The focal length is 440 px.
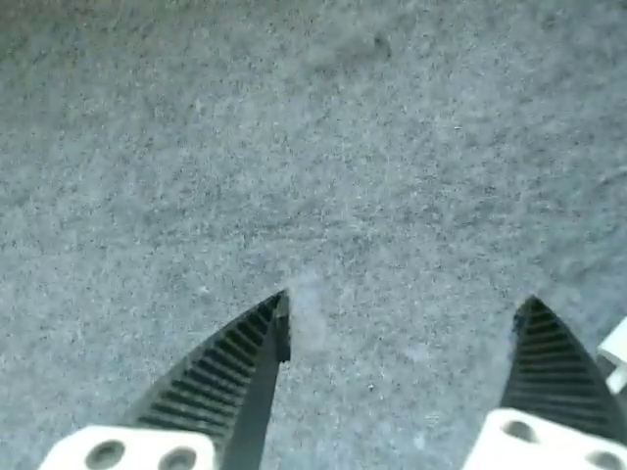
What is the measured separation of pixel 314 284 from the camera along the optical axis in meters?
0.221

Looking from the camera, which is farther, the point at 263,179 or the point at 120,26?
the point at 120,26

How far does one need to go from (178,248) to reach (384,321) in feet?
0.404

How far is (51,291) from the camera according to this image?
0.279m

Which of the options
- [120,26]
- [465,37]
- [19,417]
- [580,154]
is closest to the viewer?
[580,154]

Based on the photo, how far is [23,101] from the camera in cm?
31.7

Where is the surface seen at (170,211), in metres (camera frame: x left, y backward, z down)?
(0.083, -0.258, -0.013)

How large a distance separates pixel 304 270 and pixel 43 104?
22.9 cm

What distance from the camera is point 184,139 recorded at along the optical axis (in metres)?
0.262

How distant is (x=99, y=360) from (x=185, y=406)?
20.1 cm

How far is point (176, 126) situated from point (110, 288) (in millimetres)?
104

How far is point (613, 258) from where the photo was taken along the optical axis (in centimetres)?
18.0

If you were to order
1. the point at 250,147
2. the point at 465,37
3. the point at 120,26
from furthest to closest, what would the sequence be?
the point at 120,26 → the point at 250,147 → the point at 465,37

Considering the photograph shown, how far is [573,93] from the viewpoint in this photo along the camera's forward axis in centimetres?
19.5

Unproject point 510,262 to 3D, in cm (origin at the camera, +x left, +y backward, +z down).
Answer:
(-8.6, -19.2, 1.2)

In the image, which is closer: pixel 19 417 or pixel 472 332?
pixel 472 332

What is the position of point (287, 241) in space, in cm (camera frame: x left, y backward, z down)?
(1.3, -23.0, 0.4)

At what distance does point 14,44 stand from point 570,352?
40.3cm

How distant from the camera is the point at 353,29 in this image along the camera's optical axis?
0.236m

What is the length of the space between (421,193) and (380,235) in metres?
0.028

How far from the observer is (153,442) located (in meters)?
0.075

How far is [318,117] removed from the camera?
23.5 cm

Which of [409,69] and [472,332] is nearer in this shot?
[472,332]
